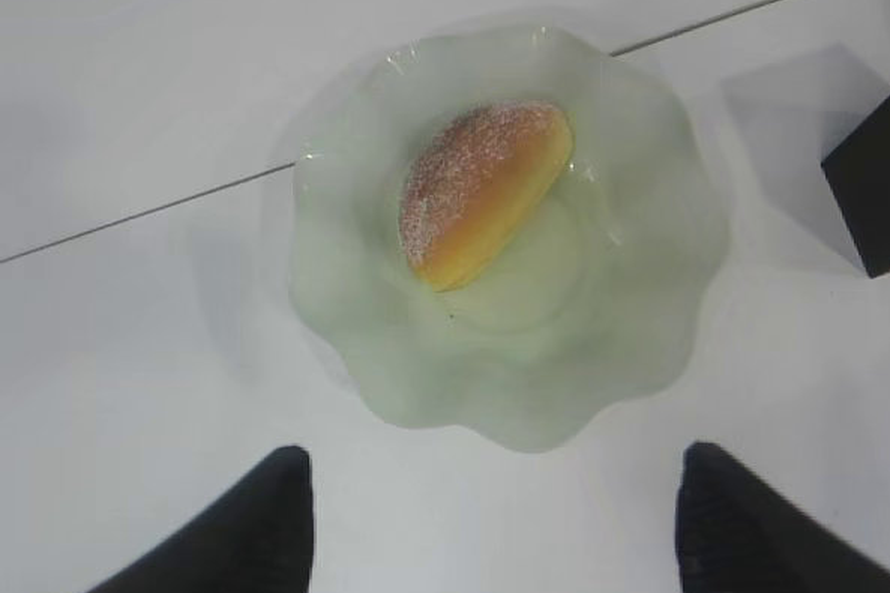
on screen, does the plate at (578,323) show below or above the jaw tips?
Above.

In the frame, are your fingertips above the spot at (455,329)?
No.

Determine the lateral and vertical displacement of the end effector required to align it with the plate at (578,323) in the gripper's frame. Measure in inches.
Right 2.0 in; down 3.3 in.

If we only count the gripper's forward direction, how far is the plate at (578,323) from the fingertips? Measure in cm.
27.4 cm.

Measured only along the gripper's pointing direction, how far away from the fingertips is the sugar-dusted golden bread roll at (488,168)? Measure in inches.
10.2 in.

